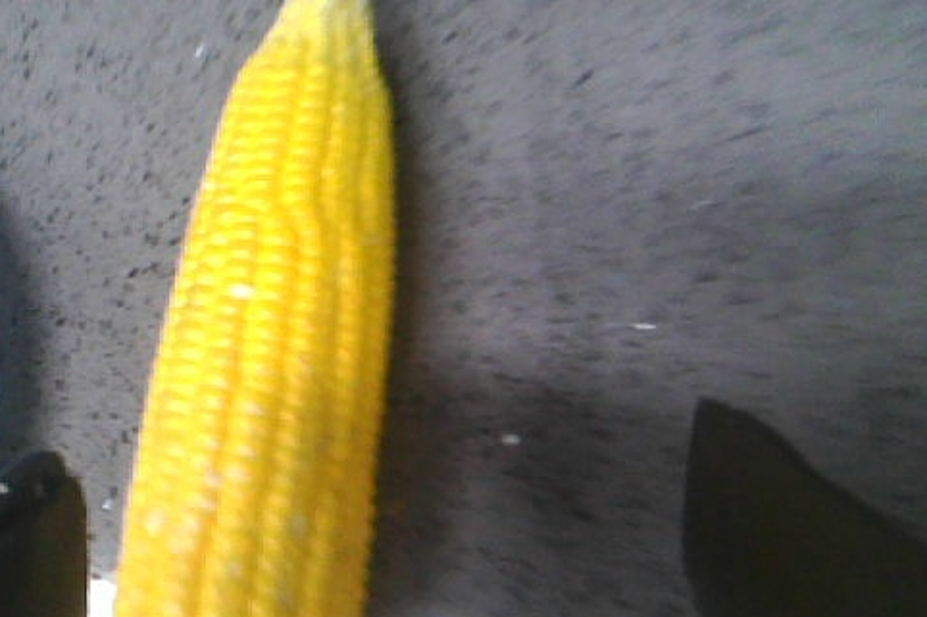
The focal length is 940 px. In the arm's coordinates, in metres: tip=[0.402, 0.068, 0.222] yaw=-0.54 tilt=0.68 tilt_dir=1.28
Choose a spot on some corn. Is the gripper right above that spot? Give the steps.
Corn: at (239, 602)
Where the gripper would land: (486, 524)
Offset right in the picture: about -0.040 m
Offset up in the picture: about -0.013 m
Picture right, in the arm's axes = (cos(yaw), sin(yaw)) = (cos(-0.54), sin(-0.54)) = (0.858, -0.514)
Picture up, in the arm's axes = (-sin(yaw), cos(yaw)) = (0.514, 0.858)
Move = offset right * picture right + offset up * picture up = -0.040 * (0.858, -0.514) + (-0.013) * (0.514, 0.858) = (-0.041, 0.009) m
New position = tip + move = (0.402, 0.068) + (-0.041, 0.009) = (0.361, 0.077) m
Length of the move = sqrt((-0.041)^2 + 0.009^2) = 0.042 m
Lined up (within 0.02 m)? 0.042 >= 0.02, so no
